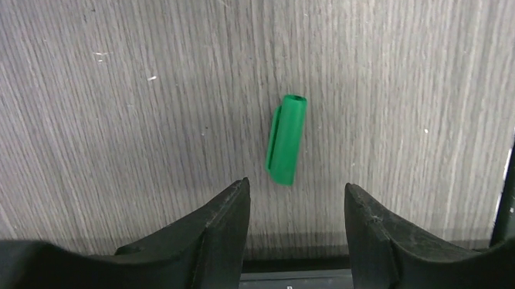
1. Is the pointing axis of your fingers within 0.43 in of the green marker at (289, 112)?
no
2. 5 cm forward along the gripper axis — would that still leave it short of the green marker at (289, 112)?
no
